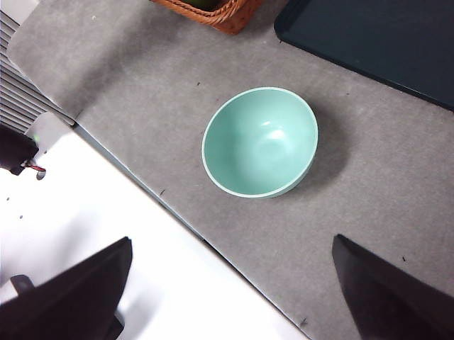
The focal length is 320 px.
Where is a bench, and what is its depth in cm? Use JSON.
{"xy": [369, 192], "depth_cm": 31.5}
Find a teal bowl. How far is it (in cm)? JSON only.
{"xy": [260, 142], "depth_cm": 37.0}
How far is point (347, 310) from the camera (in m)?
0.290
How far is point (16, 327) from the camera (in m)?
0.068
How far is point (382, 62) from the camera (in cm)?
34.9
